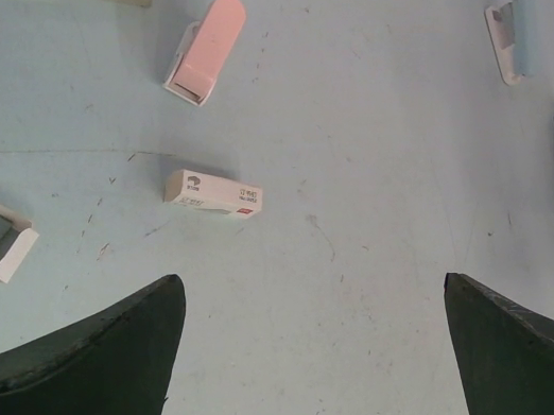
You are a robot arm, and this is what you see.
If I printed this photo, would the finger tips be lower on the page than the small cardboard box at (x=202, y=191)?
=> Yes.
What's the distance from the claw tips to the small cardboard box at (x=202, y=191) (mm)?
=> Estimated at 145 millimetres.
